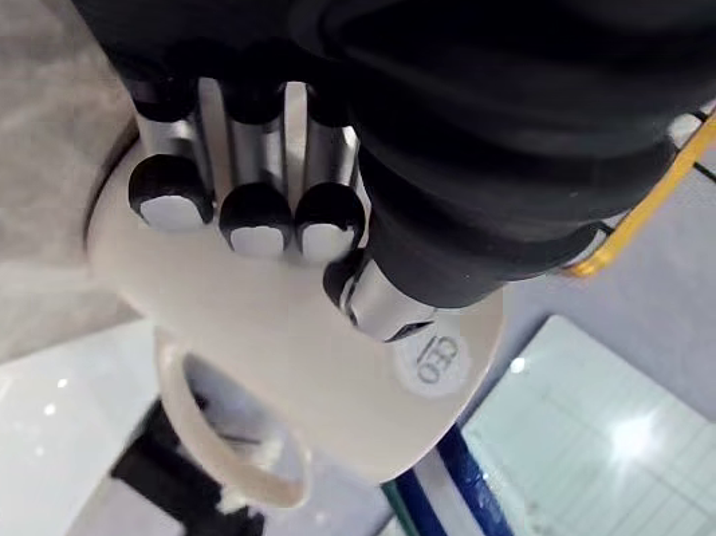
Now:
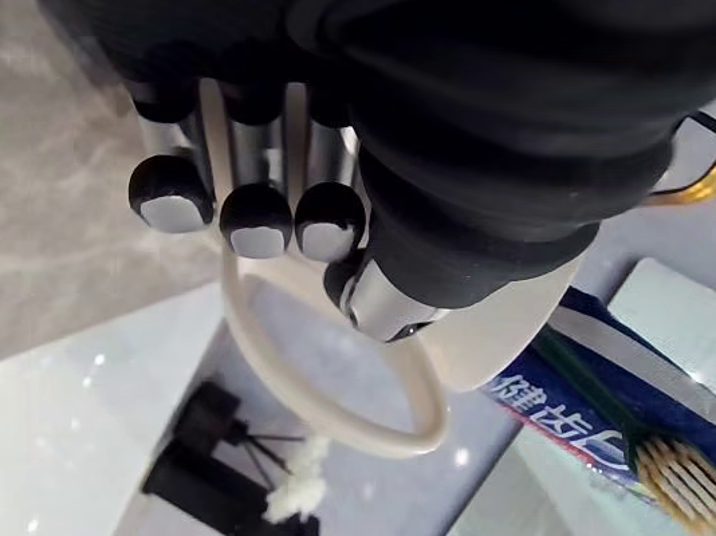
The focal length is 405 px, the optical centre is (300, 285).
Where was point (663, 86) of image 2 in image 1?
on the gripper
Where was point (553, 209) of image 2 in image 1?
on the gripper
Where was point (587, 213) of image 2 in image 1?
on the gripper
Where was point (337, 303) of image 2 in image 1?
on the gripper
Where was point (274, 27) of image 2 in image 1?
on the gripper
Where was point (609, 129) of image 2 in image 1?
on the gripper
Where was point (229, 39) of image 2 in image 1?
on the gripper
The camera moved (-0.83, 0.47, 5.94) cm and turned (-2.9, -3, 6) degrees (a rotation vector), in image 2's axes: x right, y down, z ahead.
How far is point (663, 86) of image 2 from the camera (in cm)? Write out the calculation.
Same point in image 1: it moves with the camera, so can't triangulate
Depth ≈ 4.1 cm
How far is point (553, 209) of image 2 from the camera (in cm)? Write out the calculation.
Same point in image 1: it moves with the camera, so can't triangulate
Depth ≈ 5.5 cm
